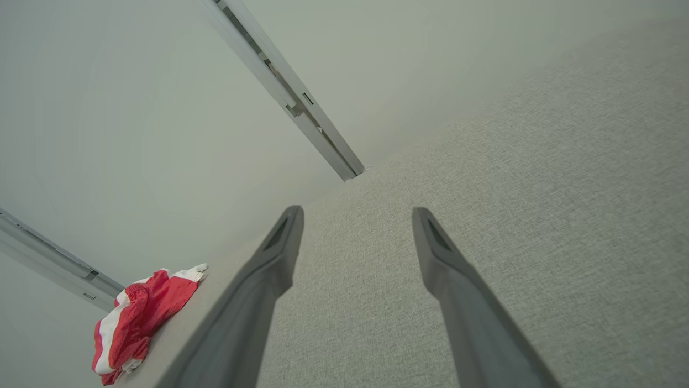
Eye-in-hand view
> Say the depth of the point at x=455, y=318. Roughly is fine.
7 centimeters
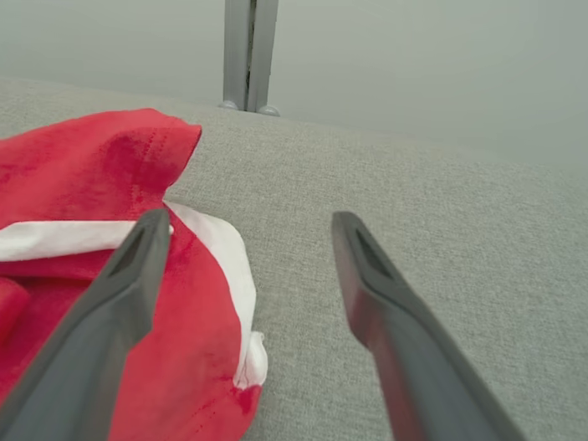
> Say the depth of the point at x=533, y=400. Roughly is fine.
20 centimeters
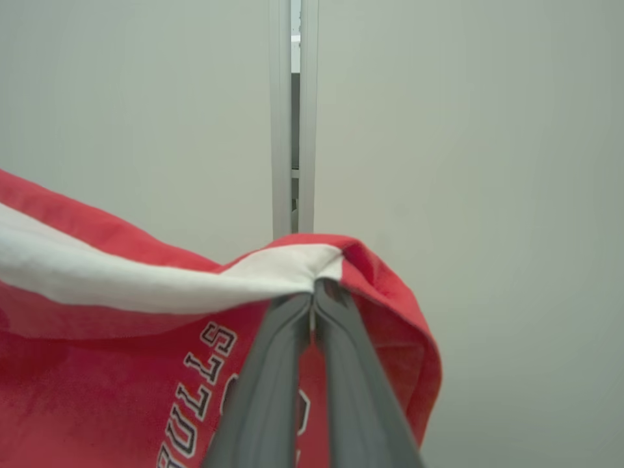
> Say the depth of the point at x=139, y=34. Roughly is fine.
59 centimeters
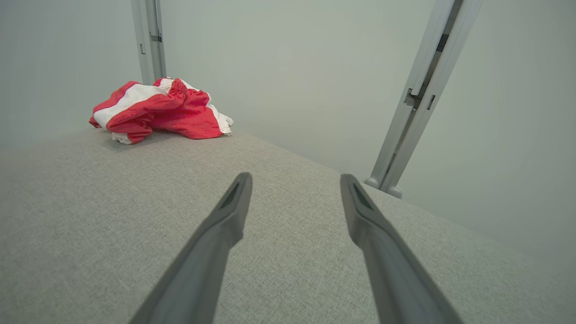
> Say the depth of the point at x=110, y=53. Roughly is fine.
76 centimeters
